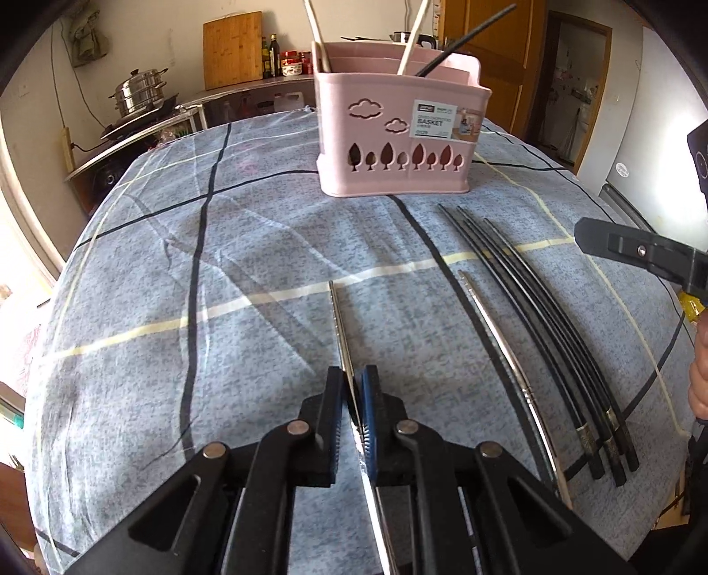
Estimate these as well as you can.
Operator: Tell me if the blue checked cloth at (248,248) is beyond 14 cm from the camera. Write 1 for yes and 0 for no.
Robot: 1
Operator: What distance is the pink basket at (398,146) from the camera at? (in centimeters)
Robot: 19.6 cm
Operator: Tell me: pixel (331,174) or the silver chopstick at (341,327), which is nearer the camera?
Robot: The silver chopstick at (341,327)
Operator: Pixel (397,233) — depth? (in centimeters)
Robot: 19.0 cm
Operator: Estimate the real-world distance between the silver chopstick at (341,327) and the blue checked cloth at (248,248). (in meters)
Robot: 0.091 m
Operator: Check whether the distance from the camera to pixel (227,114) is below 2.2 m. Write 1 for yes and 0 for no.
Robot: 1
